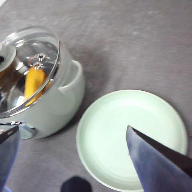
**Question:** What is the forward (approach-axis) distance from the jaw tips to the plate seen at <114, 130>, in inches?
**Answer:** 8.4 in

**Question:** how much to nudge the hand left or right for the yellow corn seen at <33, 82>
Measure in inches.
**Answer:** left 3.8 in

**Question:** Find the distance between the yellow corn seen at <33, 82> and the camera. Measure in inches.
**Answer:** 17.5 in

